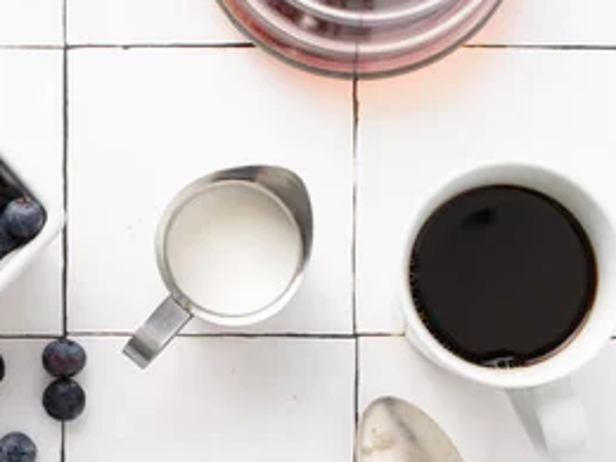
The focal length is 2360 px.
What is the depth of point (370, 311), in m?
0.852
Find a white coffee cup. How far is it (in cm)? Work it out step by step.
Position in the image: (557, 368)
Endpoints: (510, 164), (555, 458)
Size in the image = sqrt((555 - 510)^2 + (458 - 164)^2) = 297 px
Actual size: about 10.1 cm
Distance = focal length * actual size / size in the image = 2360 * 10.1 / 297 = 80.3 cm
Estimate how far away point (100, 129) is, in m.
0.853
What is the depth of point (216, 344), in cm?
85.1
